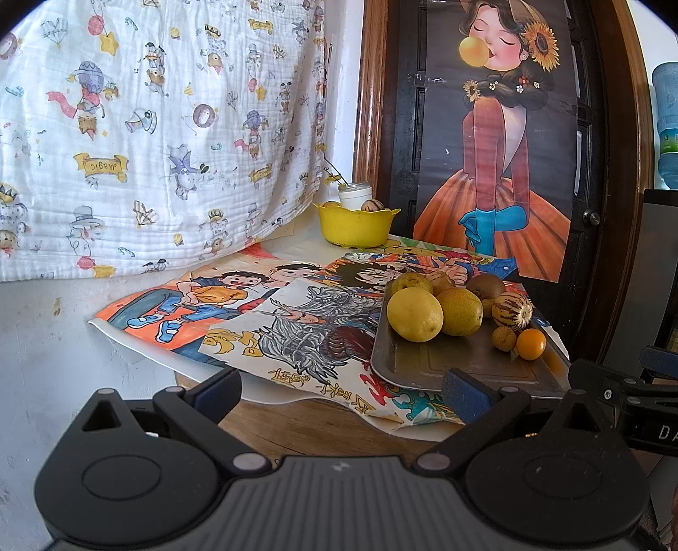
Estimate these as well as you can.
Q1. Estimate the camera's range to the cartoon posters at (236, 310).
A1. ~34.6cm.

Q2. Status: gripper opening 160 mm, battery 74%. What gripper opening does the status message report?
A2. 160 mm

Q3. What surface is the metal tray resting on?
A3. It rests on a table covered with colorful cartoon-printed sheets.

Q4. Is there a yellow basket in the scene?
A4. Yes, there is.

Q5. Nearer to camera: the spot at (516, 104), or the grey rectangular metal tray at (423, 368)?
A5. The grey rectangular metal tray at (423, 368).

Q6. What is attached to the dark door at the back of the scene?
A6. It is a large poster of a cartoon woman wearing a sunflower and blowing a yellow bubble.

